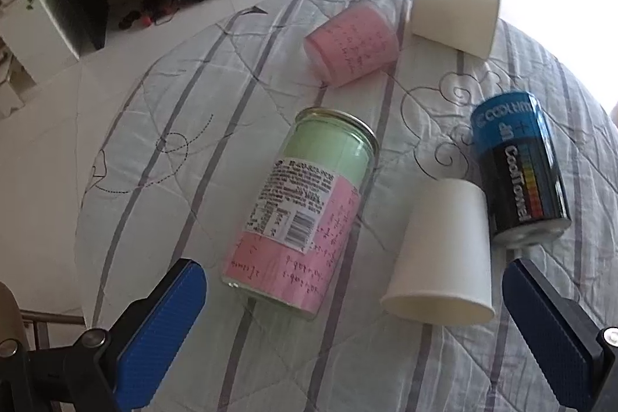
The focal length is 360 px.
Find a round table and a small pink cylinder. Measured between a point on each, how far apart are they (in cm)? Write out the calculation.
Round table: pixel (505, 410), depth ≈ 19.9 cm
Small pink cylinder: pixel (351, 45), depth ≈ 29.5 cm
Gap across the image ≈ 30.5 cm
Depth gap = 29.5 - 19.9 = 9.6 cm
Distance = sqrt(gap across the image^2 + depth gap^2) = sqrt(30.5^2 + 9.6^2) = 32.0 cm
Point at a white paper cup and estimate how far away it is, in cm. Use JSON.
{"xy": [444, 249], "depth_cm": 20.4}
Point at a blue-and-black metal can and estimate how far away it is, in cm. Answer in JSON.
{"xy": [519, 170], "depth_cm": 23.4}
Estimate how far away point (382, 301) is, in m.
0.208
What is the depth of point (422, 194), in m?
0.246
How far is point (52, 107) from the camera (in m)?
1.180
